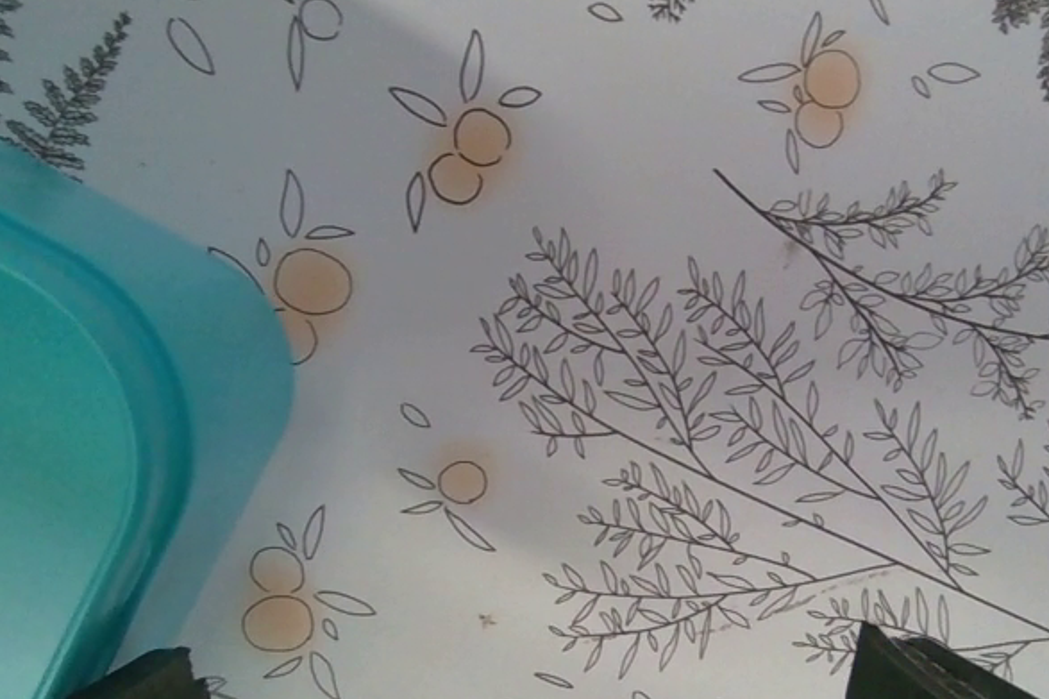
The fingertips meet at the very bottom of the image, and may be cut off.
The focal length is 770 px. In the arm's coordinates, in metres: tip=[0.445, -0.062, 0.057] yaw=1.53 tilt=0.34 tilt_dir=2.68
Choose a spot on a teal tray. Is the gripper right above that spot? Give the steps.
Teal tray: pixel (33, 372)
Spot straight below the gripper: (512, 567)
Error right in the picture ≈ -0.079 m
Error up in the picture ≈ 0.039 m
Picture right, in the arm's axes = (cos(yaw), sin(yaw)) = (cos(1.53), sin(1.53)) = (0.041, 0.999)
Picture up, in the arm's axes = (-sin(yaw), cos(yaw)) = (-0.999, 0.041)
Move = error right × picture right + error up × picture up = -0.079 × (0.041, 0.999) + 0.039 × (-0.999, 0.041) = (-0.042, -0.077) m
New position = tip + move = (0.445, -0.062) + (-0.042, -0.077) = (0.403, -0.139) m
Length of the move = √((-0.042)² + (-0.077)²) = 0.088 m
Lined up (within 0.02 m)? 0.088 ≥ 0.02, so no
